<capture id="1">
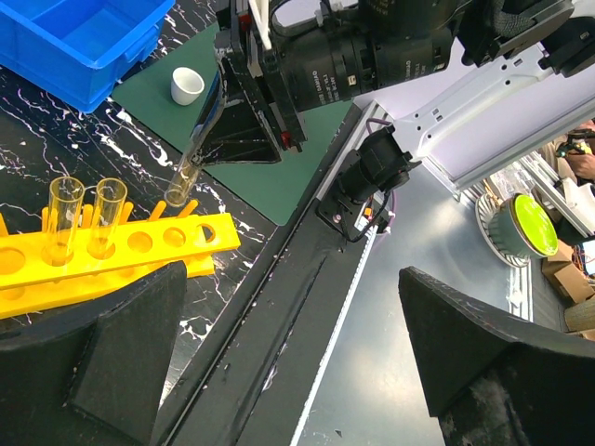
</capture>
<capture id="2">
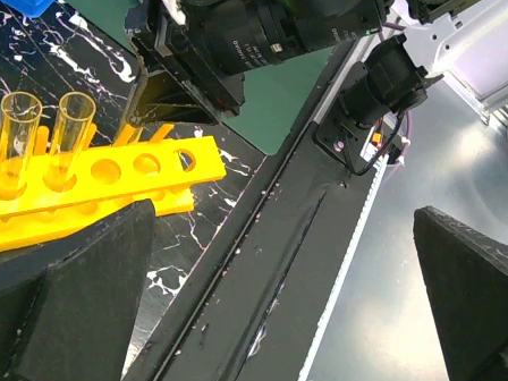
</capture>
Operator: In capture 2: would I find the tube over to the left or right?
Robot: Left.
